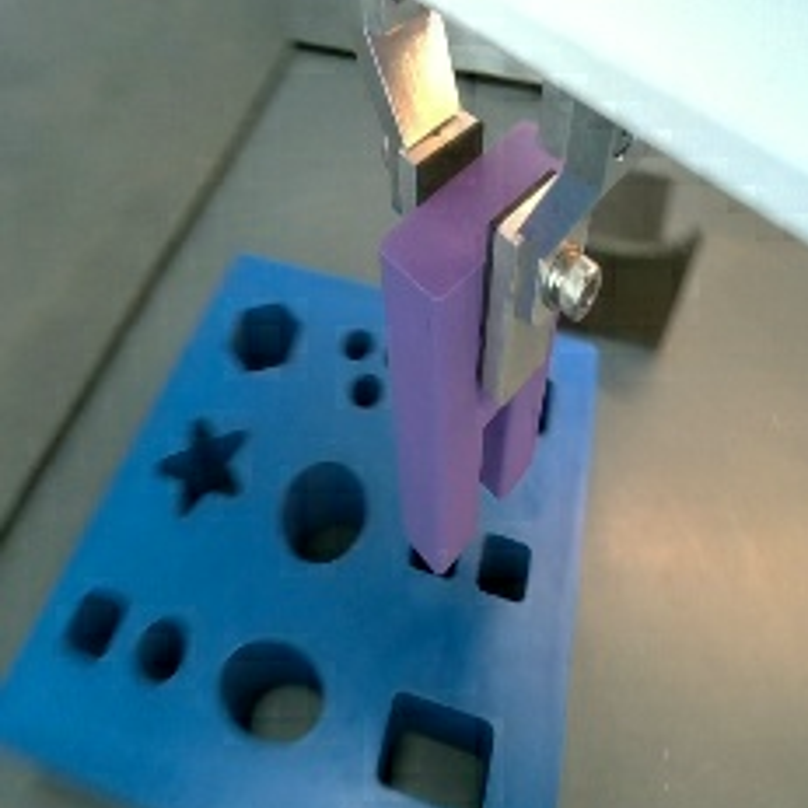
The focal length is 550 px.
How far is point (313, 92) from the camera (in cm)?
52.5
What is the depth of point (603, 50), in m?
0.071
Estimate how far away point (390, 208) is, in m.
0.450
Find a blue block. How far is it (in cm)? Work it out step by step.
Location: (246, 564)
Opposite edges: (93, 521), (567, 645)
Apparent size = √((567 - 93)² + (645 - 521)²) = 490 px
Physical size ≈ 22.7 cm
Depth = focal length × physical size / apparent size = 550 × 22.7 / 490 = 25.5 cm
